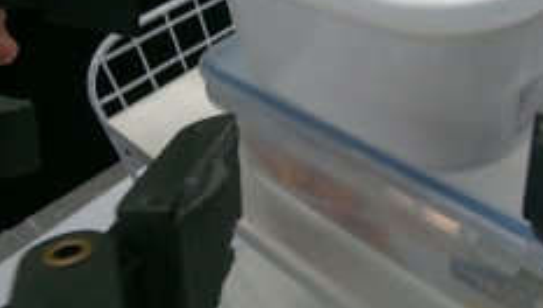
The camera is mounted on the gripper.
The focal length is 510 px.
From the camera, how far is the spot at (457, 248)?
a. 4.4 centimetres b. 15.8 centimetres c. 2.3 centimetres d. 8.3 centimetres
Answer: b
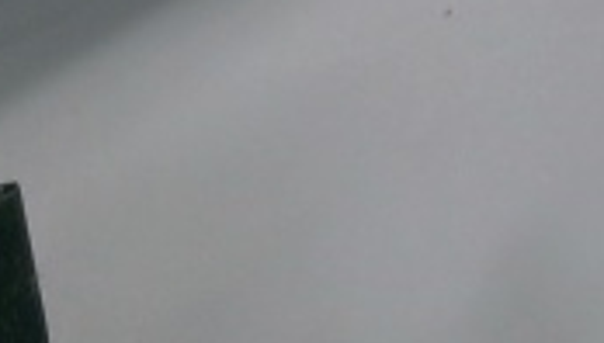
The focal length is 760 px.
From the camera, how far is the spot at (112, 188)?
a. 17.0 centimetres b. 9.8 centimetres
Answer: a
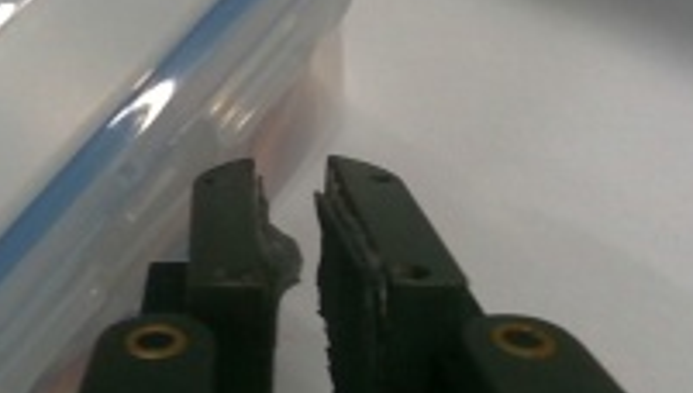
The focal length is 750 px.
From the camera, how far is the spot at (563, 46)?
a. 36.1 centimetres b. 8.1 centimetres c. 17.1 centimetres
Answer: c
